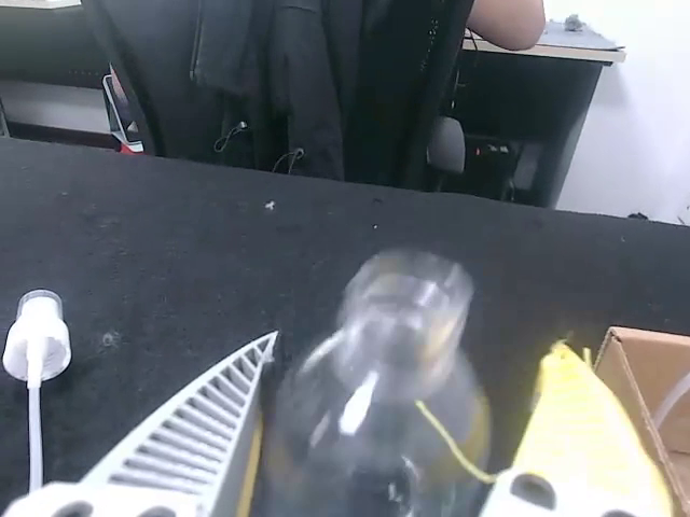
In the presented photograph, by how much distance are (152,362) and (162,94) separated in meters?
0.458

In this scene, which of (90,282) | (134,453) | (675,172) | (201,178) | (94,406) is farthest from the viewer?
(675,172)

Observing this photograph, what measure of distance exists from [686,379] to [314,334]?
156 mm

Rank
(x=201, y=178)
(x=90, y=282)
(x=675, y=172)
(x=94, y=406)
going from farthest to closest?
(x=675, y=172)
(x=201, y=178)
(x=90, y=282)
(x=94, y=406)

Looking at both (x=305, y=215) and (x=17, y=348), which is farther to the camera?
(x=305, y=215)

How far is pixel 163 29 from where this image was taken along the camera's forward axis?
55.2cm

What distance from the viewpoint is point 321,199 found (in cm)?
38.7

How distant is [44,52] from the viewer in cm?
178.2

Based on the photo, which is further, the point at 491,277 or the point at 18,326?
the point at 491,277

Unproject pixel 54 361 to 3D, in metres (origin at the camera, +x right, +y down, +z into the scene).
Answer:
(-0.120, 0.047, 0.212)

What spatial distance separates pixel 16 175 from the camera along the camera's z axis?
38.0 centimetres

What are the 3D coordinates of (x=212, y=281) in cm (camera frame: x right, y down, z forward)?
(-7.0, 1.7, 28.5)

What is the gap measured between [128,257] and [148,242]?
0.064ft

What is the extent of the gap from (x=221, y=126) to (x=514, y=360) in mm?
467

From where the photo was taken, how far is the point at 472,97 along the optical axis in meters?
1.527

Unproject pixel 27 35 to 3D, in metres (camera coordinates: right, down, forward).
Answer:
(-1.087, -0.774, 1.739)

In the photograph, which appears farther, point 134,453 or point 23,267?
point 23,267

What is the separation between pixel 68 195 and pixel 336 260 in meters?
0.205

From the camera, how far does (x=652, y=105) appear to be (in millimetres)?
1446

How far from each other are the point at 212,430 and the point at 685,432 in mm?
181

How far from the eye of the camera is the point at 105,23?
1.844 feet

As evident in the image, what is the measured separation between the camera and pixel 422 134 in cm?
62.0

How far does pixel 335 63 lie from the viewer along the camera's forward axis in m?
0.543
